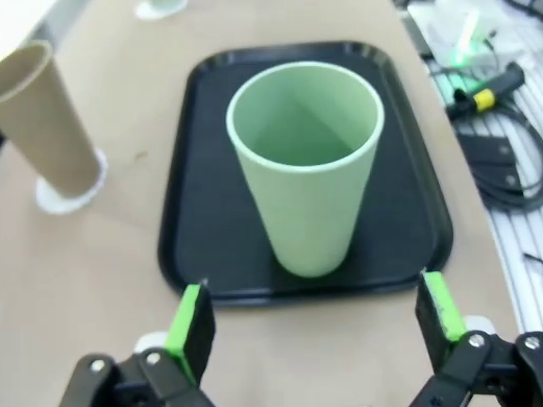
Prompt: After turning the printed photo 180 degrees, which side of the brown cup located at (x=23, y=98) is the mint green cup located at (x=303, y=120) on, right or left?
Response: left

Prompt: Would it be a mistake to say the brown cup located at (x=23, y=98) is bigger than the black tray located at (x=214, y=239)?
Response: yes

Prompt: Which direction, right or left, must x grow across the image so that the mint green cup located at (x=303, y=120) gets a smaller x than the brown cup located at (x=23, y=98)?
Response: left

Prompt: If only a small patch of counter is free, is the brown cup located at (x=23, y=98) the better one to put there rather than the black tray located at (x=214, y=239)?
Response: yes

